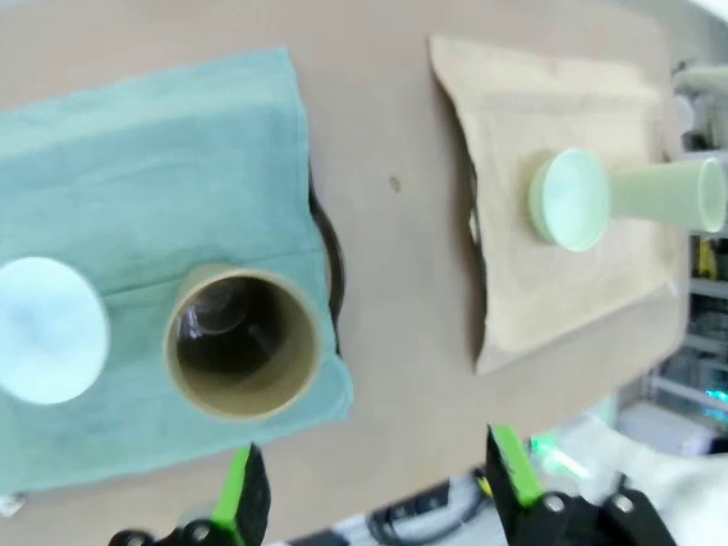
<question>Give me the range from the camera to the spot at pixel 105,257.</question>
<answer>Roughly 33.0 cm.</answer>
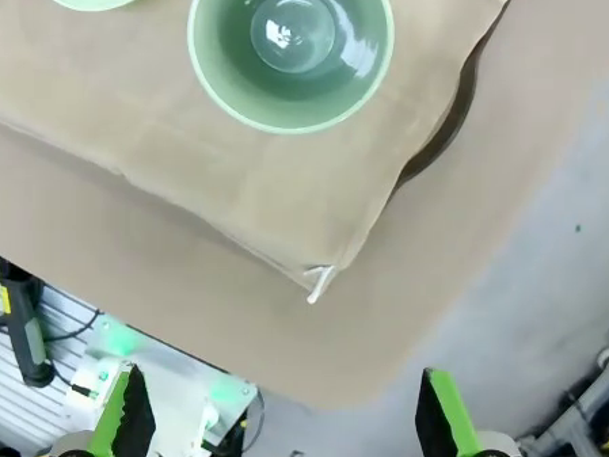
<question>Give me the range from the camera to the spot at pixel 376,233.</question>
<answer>Roughly 41.1 cm.</answer>
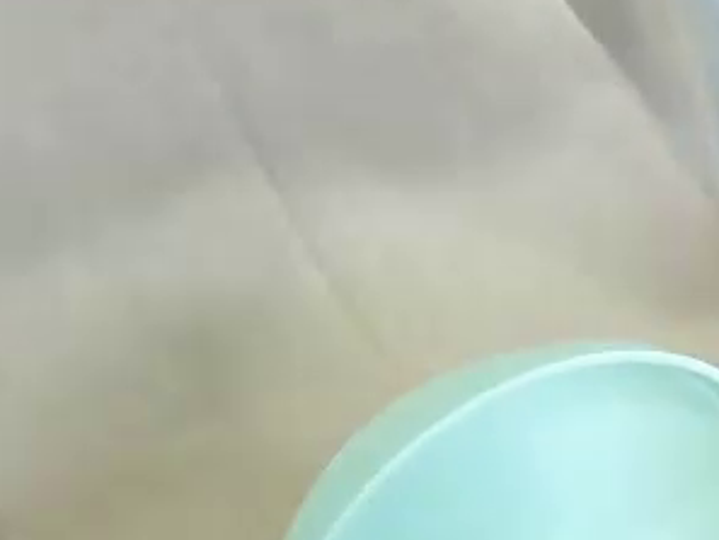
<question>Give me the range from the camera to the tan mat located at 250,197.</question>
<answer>Roughly 39.6 cm.</answer>
